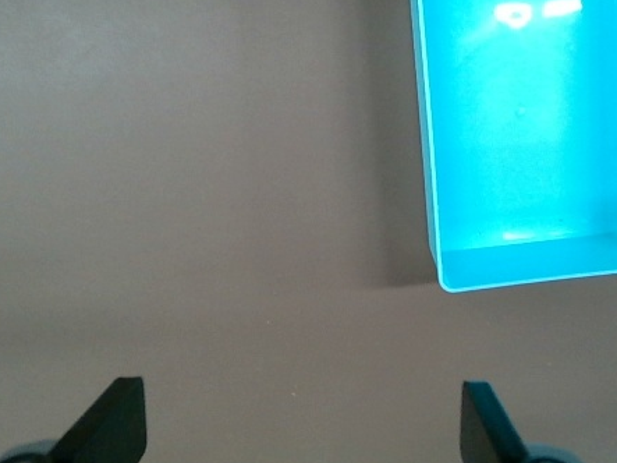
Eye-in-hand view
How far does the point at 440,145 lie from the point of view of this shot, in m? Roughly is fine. 0.59
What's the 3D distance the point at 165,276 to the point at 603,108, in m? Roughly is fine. 0.53
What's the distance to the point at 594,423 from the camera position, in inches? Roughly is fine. 26
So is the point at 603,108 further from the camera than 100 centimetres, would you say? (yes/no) no
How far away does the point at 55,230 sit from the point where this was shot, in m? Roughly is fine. 0.63
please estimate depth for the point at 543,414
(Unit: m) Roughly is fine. 0.66
